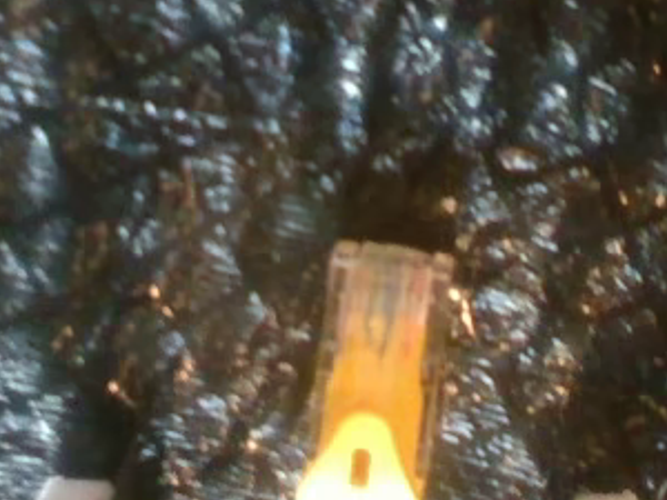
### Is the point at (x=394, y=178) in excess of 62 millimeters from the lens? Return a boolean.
True

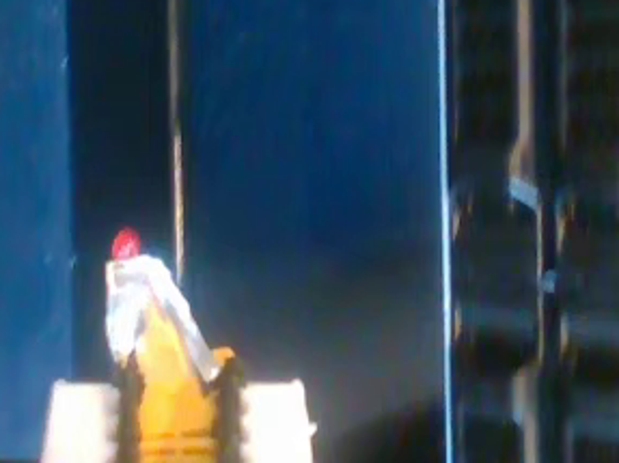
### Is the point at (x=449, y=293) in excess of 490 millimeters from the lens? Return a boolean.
False

